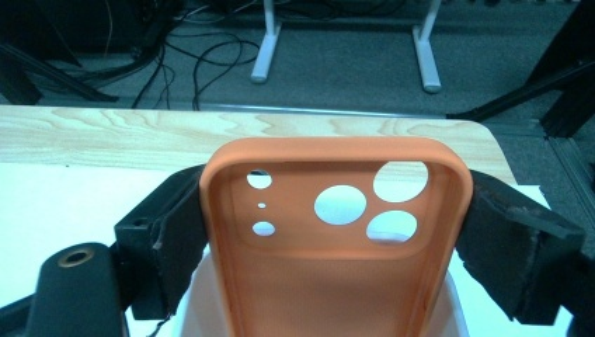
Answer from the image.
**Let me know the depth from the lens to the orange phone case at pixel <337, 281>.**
10.6 cm

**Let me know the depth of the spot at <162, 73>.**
140.7 cm

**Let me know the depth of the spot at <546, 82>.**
97.9 cm

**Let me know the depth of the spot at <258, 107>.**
125.5 cm

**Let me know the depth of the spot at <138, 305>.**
6.9 cm

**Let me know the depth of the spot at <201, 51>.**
150.9 cm

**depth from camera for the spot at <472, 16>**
167.8 cm

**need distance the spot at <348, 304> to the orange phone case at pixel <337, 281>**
1.4 cm

